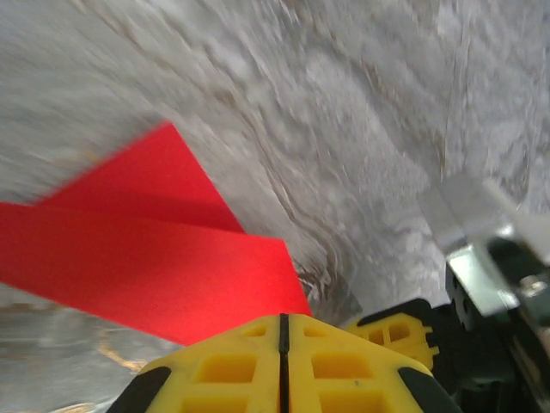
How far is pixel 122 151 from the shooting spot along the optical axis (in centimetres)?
12.2

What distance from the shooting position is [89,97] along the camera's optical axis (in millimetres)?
117

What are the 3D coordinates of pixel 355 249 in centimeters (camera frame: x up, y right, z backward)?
(-2.6, 4.6, -20.6)

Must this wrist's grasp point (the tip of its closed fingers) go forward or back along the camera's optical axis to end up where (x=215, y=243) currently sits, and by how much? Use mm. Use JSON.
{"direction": "forward", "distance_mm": 50}

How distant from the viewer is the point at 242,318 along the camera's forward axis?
15.1 cm

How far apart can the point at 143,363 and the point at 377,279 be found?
149mm

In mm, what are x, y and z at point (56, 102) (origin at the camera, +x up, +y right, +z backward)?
(34, -74, -110)

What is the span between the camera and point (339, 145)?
20.0cm

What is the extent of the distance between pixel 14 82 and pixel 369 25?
20.5cm

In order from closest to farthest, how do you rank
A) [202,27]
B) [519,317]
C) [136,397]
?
[136,397], [519,317], [202,27]

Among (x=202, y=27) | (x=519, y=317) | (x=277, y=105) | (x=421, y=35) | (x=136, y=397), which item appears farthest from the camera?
(x=421, y=35)

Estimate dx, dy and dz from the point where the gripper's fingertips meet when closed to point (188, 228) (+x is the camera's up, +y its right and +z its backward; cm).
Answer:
(2.6, -3.8, -4.3)

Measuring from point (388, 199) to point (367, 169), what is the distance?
0.029 metres

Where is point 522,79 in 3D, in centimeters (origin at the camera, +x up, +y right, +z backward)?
(16.9, 32.4, -44.3)

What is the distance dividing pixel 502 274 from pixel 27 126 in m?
0.156

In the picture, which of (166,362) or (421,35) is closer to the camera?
(166,362)

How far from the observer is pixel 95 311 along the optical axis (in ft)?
0.378

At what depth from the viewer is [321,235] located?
18.8 cm

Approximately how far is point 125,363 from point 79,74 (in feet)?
0.338

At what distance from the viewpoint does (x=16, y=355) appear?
0.332 ft

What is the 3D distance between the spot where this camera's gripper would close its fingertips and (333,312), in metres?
0.106

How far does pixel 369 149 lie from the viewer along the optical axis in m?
0.220

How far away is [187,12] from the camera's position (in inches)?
5.56

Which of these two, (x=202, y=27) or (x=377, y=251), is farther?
(x=377, y=251)

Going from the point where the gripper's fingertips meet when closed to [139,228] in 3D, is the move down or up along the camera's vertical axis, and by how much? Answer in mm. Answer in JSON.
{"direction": "up", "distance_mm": 27}

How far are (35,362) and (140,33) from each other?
4.71 inches
